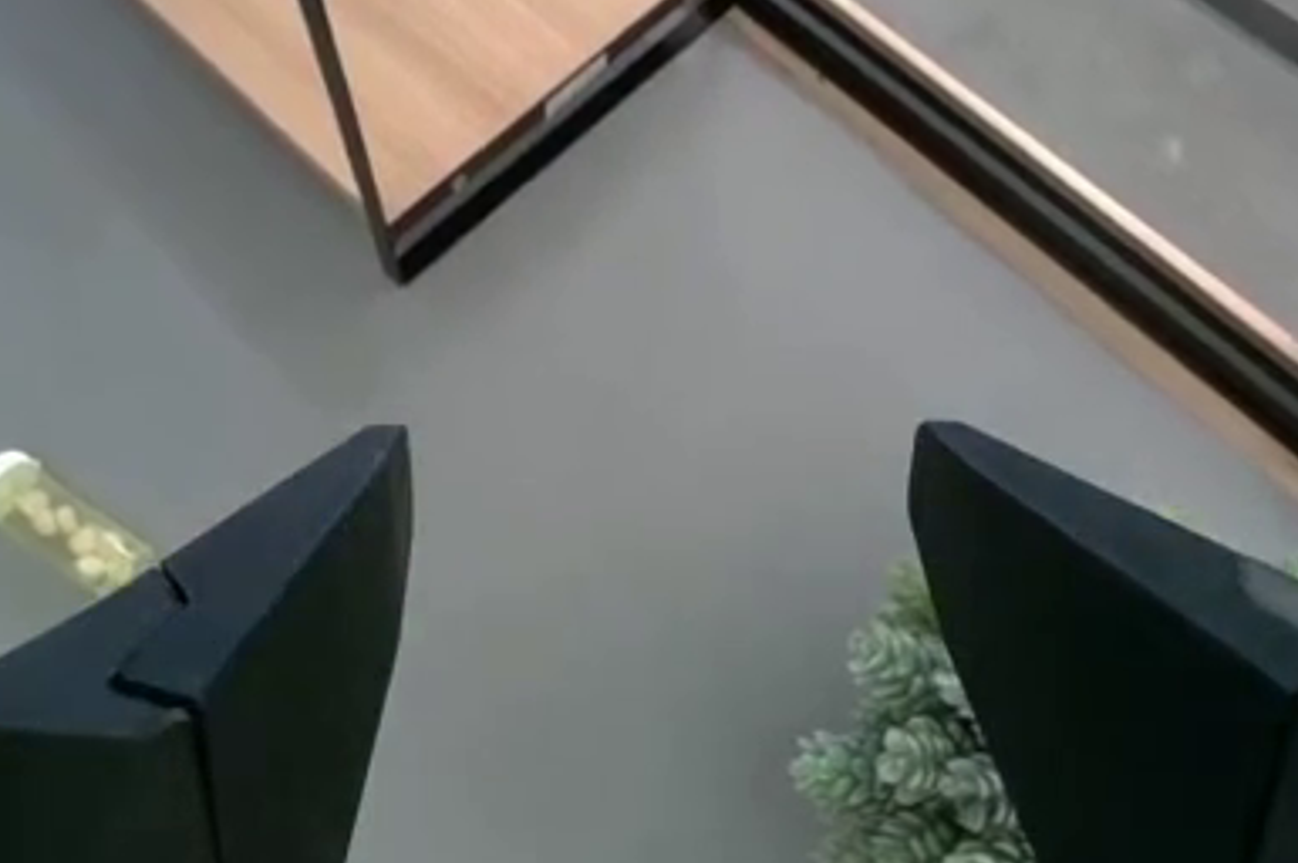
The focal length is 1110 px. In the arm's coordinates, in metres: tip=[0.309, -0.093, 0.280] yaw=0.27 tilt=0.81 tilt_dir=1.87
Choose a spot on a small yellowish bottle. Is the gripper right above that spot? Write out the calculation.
Small yellowish bottle: pixel (25, 503)
Going straight down, the gripper lands at: (638, 732)
Gap right in the image: about -0.213 m
Gap up in the image: about 0.071 m
Image right, in the arm's axes = (cos(yaw), sin(yaw)) = (cos(0.27), sin(0.27)) = (0.964, 0.267)
Image up, in the arm's axes = (-sin(yaw), cos(yaw)) = (-0.267, 0.964)
Move = gap right * image right + gap up * image up = -0.213 * (0.964, 0.267) + 0.071 * (-0.267, 0.964) = (-0.224, 0.012) m
Target = tip + move = (0.309, -0.093) + (-0.224, 0.012) = (0.085, -0.081) m
Length of the move = sqrt((-0.224)^2 + 0.012^2) = 0.224 m
Lined up (within 0.02 m)? 0.224 >= 0.02, so no
